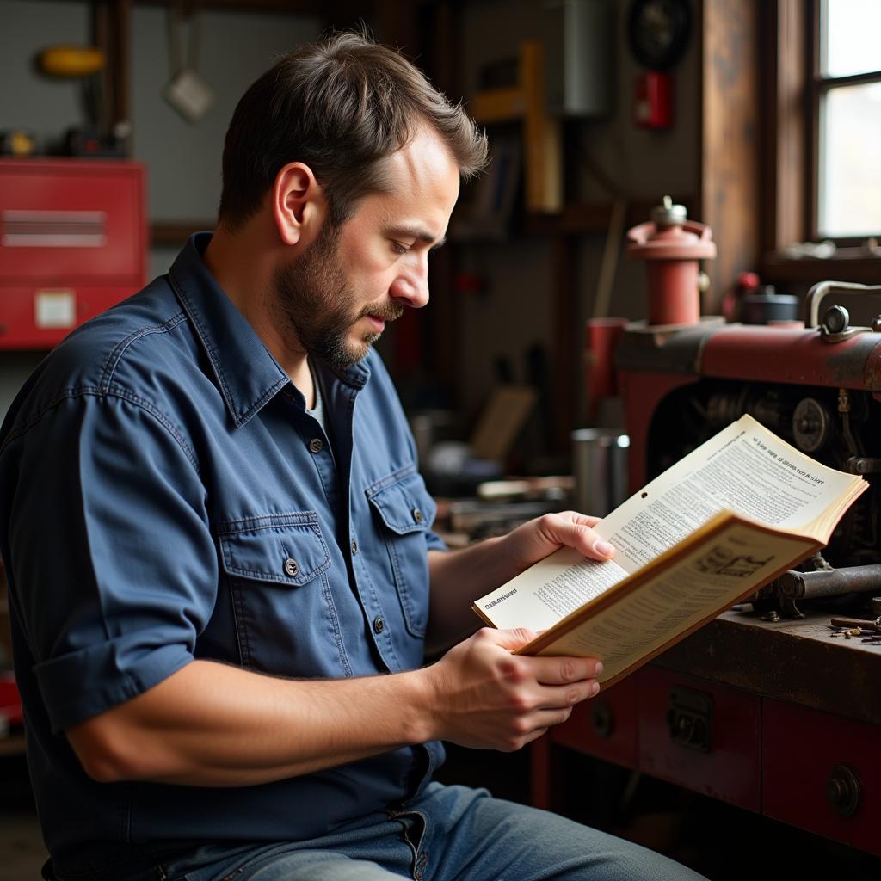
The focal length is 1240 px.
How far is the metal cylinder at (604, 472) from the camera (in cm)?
245.7
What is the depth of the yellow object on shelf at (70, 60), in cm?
425.4
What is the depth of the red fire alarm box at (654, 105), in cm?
326.4
